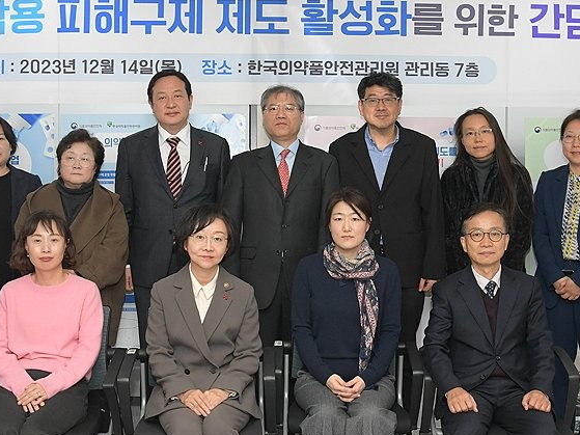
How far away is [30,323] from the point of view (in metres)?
3.16

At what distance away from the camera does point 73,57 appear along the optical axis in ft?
13.8

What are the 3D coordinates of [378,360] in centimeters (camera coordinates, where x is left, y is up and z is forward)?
(-39, -64, 324)

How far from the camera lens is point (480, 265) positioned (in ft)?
10.9

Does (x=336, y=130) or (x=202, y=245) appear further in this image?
(x=336, y=130)

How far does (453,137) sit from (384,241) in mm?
942

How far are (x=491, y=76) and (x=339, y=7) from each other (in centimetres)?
98

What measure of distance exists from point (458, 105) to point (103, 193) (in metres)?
2.10

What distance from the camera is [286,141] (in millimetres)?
3768

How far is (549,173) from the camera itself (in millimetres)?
4000

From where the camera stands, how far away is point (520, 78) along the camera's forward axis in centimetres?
434

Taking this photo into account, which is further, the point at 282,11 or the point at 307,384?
the point at 282,11

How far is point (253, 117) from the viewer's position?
4.25 meters

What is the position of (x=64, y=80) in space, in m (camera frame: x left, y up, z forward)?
(1.31, 0.80, 4.22)

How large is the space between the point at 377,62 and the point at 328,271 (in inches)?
60.9

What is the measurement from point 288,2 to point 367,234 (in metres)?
1.58

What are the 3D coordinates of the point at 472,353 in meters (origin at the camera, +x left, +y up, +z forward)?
(-0.82, -0.61, 3.25)

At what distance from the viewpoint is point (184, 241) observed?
10.5 ft

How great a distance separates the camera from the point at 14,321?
3.17 metres

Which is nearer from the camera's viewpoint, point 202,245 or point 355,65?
point 202,245

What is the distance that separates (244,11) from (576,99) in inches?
80.1
